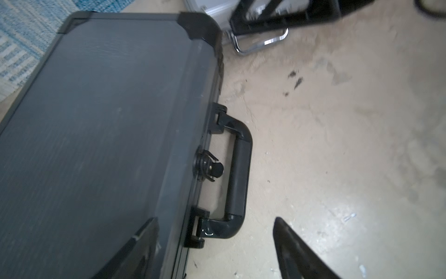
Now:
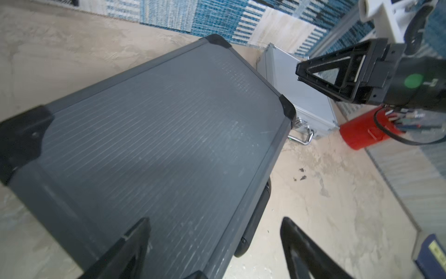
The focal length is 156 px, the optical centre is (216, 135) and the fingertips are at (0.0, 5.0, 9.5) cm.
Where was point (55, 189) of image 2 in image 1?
out of view
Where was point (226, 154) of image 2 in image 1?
[113, 167]
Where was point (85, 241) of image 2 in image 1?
out of view
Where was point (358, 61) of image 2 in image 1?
out of view
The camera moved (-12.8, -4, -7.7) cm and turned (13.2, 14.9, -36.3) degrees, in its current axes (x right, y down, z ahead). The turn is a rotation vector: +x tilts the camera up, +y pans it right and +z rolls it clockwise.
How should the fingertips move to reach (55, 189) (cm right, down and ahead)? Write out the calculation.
In image 1: out of view, so can't triangulate
Estimated depth ~ 11.0 cm
Right of the camera ~ -11.4 cm
Down from the camera ~ 3.6 cm
Offset = (right, down, depth) - fingertips = (-11.4, 3.6, 11.0) - (0.0, 5.0, 9.5) = (-11.4, -1.4, 1.5) cm
Would closing now pinch that exact spot? no
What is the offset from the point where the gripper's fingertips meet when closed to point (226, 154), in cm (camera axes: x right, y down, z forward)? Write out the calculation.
In image 1: (113, 167)
Lens distortion: small
Corrected for the turn = (113, 167) rotated by (-13.2, -14.9, 36.3) degrees = (27, 113)
Disparity in x = 27 - 226 = -199 px
Pixels from centre = 27 - 216 = -189 px
Depth = (focal length * move right - pixels from centre * move ahead) / disparity = (156 * (-12.8) - (-189) * (-7.7)) / (-199) = (-1996.8 - 1455.3) / (-199) = -3452.1 / (-199) = 17.3 cm
Right of the camera ~ 1.1 cm
Down from the camera ~ 1.9 cm
Offset = (right, down, depth) - fingertips = (1.1, 1.9, 17.3) - (0.0, 5.0, 9.5) = (1.1, -3.1, 7.8) cm
Would closing now pinch that exact spot? no
